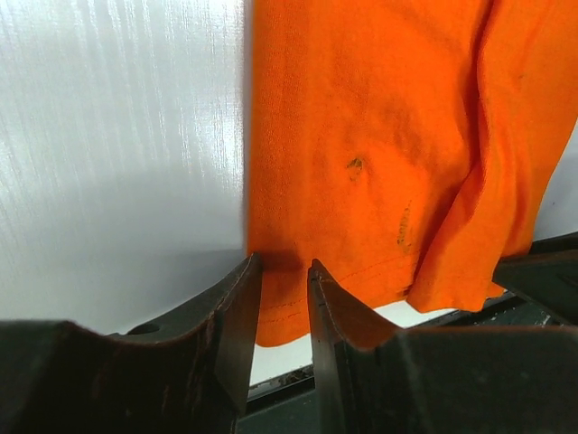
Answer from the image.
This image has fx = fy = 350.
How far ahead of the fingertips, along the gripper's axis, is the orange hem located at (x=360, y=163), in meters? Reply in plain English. The approach depth from the fingertips to the orange hem located at (x=360, y=163) is about 0.035 m.
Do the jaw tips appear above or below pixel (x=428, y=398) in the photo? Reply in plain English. The jaw tips appear above pixel (x=428, y=398) in the photo.
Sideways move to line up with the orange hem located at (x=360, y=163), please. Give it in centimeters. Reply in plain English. The side-to-side move that centers the gripper on the orange hem located at (x=360, y=163) is 3.6 cm to the right.
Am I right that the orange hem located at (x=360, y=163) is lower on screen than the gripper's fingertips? No.
